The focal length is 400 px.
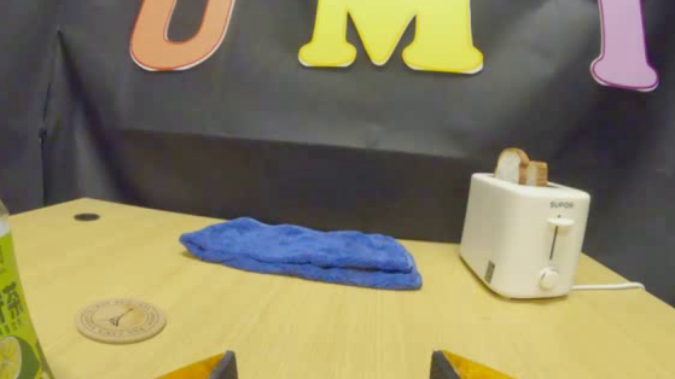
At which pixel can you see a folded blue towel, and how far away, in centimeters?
[302, 254], 54.4 centimeters

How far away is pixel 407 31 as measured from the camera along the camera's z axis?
665mm

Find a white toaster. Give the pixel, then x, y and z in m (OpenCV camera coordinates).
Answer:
[524, 233], at (0.233, 0.063, 0.436)

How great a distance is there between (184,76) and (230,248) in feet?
1.553

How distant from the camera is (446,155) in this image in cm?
66.9

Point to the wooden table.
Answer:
(651, 347)

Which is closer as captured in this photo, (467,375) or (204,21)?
(467,375)

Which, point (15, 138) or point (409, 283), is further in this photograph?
point (15, 138)

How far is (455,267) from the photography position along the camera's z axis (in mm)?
582

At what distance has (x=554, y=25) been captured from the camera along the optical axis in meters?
0.577

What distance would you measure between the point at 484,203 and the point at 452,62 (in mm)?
308

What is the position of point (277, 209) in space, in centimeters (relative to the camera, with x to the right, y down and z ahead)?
(-12.0, 4.5, 75.5)

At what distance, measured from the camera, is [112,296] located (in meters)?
0.371

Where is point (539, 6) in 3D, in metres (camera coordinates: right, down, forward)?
(0.387, -0.400, 0.584)

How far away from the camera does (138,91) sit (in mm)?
790

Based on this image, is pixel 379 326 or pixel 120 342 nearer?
pixel 120 342

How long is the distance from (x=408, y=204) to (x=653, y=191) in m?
0.514

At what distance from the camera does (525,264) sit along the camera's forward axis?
0.437 meters

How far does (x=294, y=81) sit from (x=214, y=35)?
23.7cm

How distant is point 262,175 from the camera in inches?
29.51
